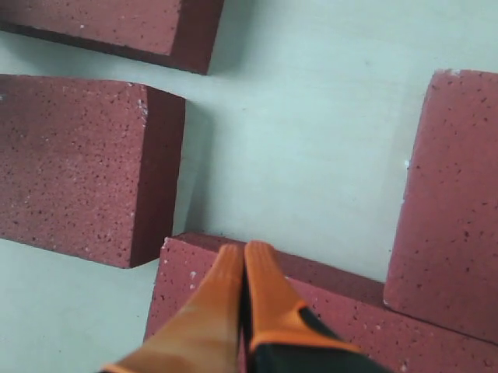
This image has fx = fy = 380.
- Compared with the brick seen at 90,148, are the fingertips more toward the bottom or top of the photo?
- bottom
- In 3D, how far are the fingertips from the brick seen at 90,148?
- about 174 millimetres
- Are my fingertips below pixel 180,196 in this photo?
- yes
